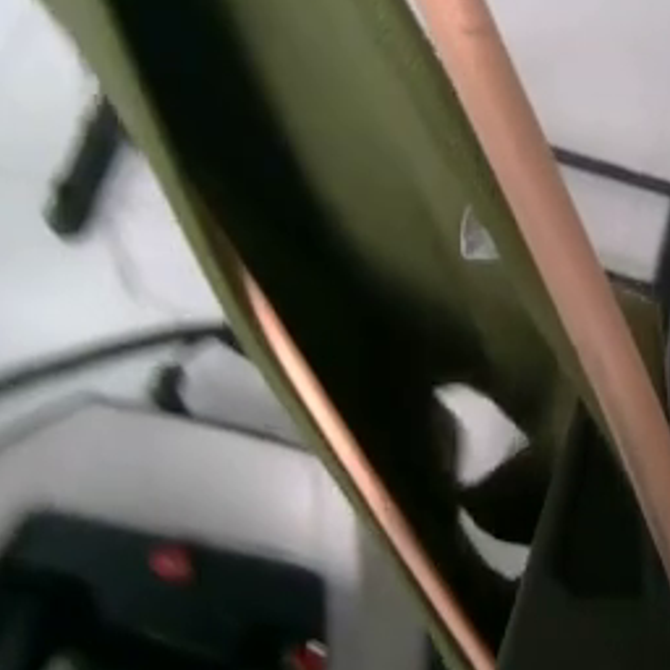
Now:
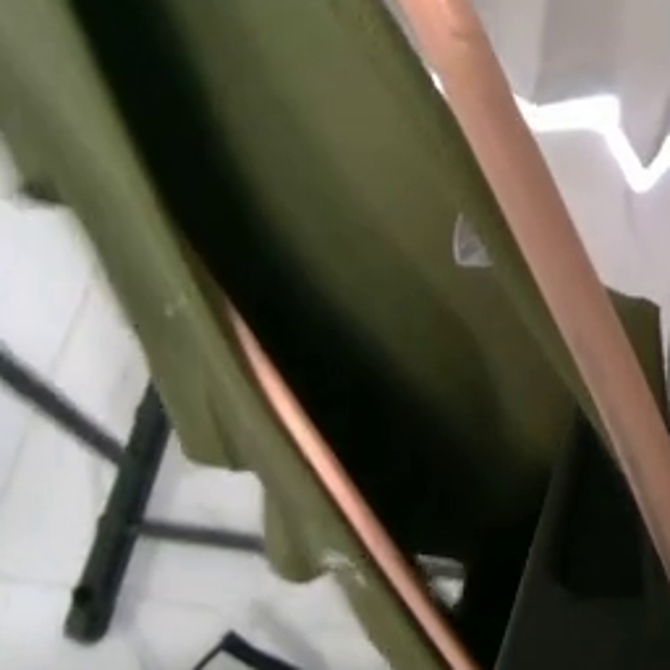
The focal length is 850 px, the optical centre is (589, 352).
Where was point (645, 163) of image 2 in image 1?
out of view
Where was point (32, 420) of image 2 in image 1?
[27, 22]
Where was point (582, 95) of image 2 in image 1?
out of view
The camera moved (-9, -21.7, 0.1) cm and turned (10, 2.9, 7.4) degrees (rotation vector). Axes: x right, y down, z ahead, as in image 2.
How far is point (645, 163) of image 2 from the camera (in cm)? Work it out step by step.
Same point in image 1: out of view, so can't triangulate
Depth ≈ 132.4 cm
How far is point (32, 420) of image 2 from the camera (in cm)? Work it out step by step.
Same point in image 1: (27, 22)
Lens distortion: too large to triangulate
Depth ≈ 106.2 cm
